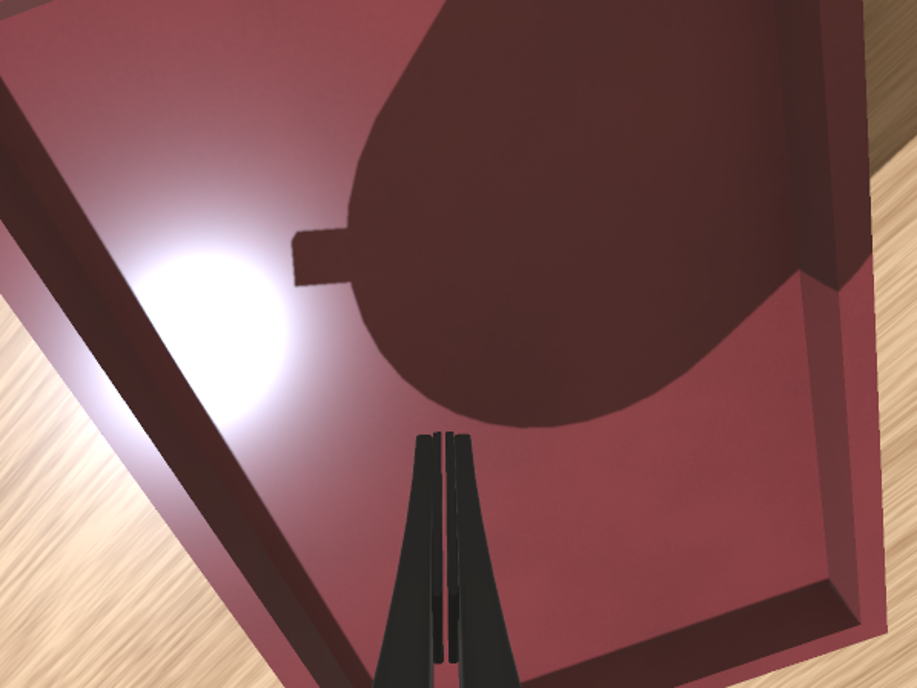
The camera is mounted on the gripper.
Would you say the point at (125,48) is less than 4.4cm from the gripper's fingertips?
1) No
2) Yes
1
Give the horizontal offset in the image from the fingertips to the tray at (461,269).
right by 0.4cm
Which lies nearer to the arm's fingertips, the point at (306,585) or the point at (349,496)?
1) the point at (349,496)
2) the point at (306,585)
1
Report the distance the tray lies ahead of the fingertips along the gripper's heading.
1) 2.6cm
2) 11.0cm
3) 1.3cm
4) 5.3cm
1
